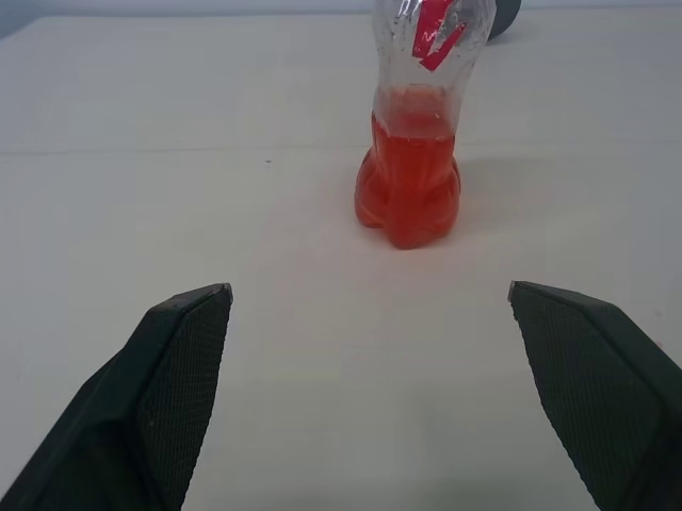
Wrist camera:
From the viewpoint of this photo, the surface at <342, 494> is 12.6 centimetres away.
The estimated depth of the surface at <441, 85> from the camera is 17.1 centimetres.
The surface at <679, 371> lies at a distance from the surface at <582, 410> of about 1.7 centimetres.
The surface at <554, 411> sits 8.3 centimetres from the camera.
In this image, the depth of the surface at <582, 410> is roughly 7.4 centimetres.
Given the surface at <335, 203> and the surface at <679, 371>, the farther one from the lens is the surface at <335, 203>.
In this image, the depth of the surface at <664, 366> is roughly 6.3 centimetres.
